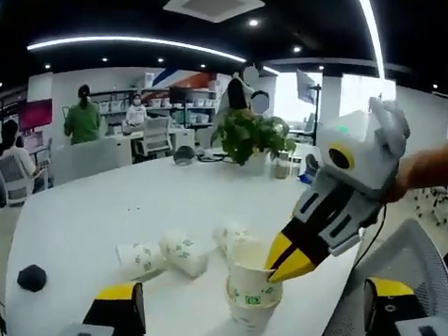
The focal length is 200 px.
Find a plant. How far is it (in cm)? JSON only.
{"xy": [245, 132], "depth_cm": 80.6}
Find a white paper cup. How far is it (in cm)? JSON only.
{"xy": [251, 318], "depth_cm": 21.4}
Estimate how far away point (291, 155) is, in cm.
92.3
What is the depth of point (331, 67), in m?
4.75
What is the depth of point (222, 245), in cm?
38.4
